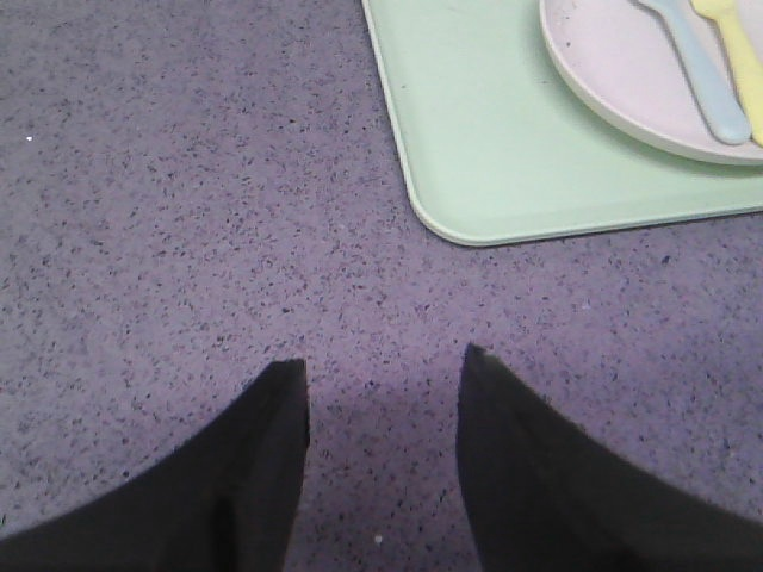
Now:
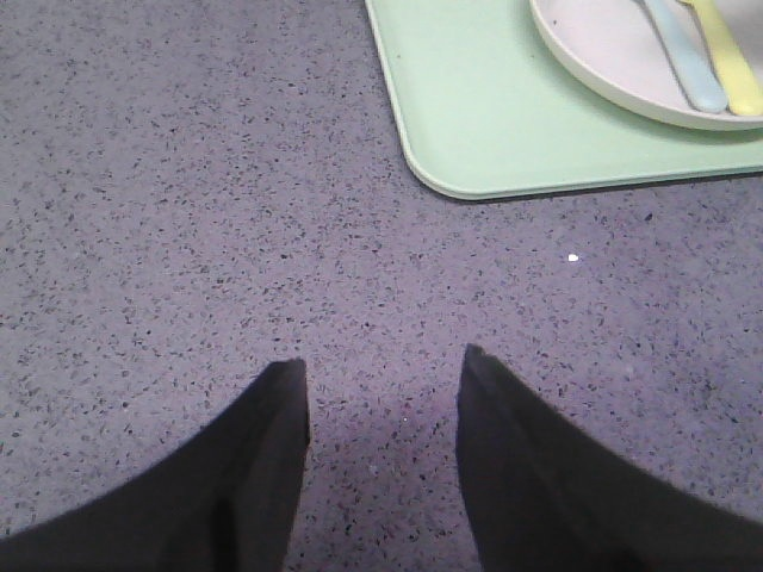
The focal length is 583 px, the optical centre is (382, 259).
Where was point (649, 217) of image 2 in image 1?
[666, 259]
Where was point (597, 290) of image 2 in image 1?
[611, 341]
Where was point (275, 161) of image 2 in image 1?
[276, 206]
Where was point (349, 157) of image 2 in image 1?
[353, 200]
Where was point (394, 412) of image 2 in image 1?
[398, 481]
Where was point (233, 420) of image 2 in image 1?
on the gripper
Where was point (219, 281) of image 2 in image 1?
[220, 340]
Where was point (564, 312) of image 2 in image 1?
[576, 368]
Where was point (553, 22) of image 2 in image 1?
[566, 43]
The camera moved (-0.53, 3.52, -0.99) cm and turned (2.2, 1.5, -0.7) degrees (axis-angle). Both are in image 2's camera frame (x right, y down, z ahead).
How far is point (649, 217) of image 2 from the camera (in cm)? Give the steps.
Match in image 1: (666, 259)
Lens distortion: small
With the camera's turn undone = (666, 259) rotated by (-2.2, -1.5, 0.7) degrees = (647, 285)
Disparity in y = 285 - 217 = 68 px
Pixels from centre = 285 - 259 = 26 px
Depth = (focal length * move down - pixels from centre * move ahead) / disparity = (583 * 3.52 - 26 * (-0.99)) / 68 = (2052.16 - (-25.74)) / 68 = 2077.9 / 68 = 30.6 cm
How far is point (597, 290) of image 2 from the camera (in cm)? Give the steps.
Match in image 1: (611, 341)
Lens distortion: small
With the camera's turn undone = (611, 341) rotated by (-2.2, -1.5, 0.7) degrees = (594, 366)
Disparity in y = 366 - 290 = 76 px
Pixels from centre = 366 - 259 = 107 px
Depth = (focal length * move down - pixels from centre * move ahead) / disparity = (583 * 3.52 - 107 * (-0.99)) / 76 = (2052.16 - (-105.93)) / 76 = 2158.09 / 76 = 28.4 cm
